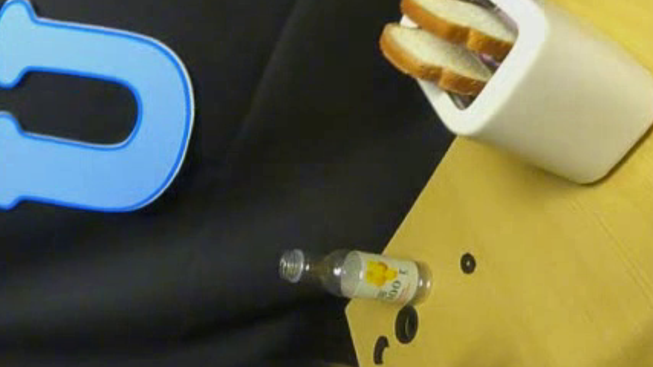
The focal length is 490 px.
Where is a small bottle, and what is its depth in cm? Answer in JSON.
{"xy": [347, 272], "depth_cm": 57.7}
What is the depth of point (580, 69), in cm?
28.0
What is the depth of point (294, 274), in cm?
59.0
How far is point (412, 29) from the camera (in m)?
0.371
